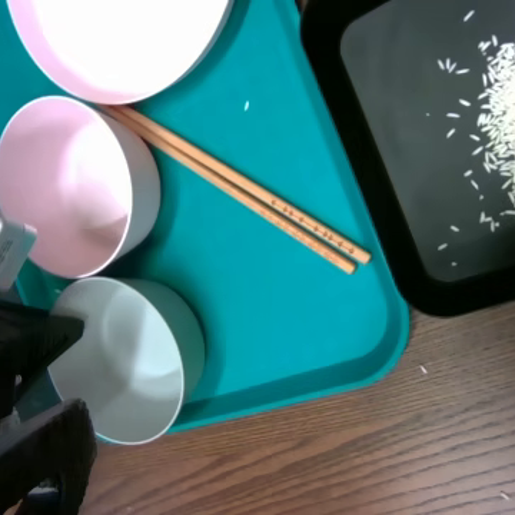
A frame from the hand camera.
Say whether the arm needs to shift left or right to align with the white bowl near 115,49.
Left.
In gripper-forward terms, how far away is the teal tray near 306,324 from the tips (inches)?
7.6 inches along the approach axis.
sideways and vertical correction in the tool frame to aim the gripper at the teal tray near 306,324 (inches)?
Move the gripper 0.2 inches to the left and 4.0 inches down.
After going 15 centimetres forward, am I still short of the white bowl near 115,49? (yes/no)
Yes.
